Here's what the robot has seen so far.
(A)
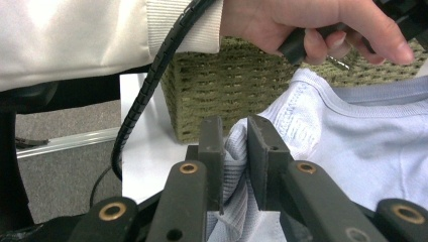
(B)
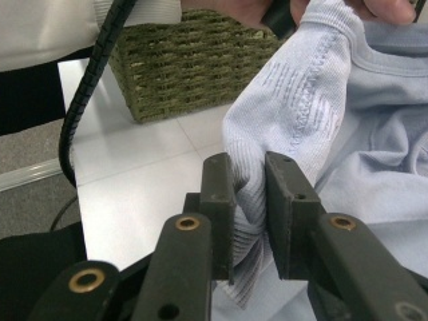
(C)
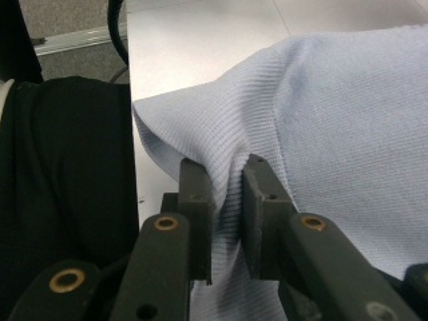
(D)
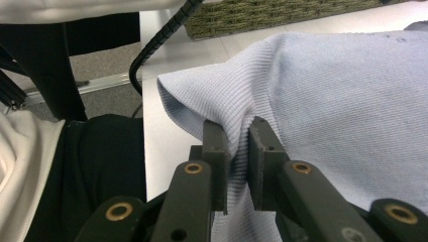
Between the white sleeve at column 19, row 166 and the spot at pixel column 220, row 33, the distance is 27.8 cm.
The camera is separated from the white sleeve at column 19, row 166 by 22.8 cm.
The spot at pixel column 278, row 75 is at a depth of 13.8 cm.
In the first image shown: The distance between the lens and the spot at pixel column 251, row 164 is 9.4 cm.
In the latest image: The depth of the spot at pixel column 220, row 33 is 29.6 cm.
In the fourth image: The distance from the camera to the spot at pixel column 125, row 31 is 115.0 cm.
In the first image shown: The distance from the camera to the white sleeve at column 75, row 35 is 17.1 cm.
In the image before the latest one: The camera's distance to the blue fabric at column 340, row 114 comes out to 15.2 cm.
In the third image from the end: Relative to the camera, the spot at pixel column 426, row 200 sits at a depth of 20.0 cm.
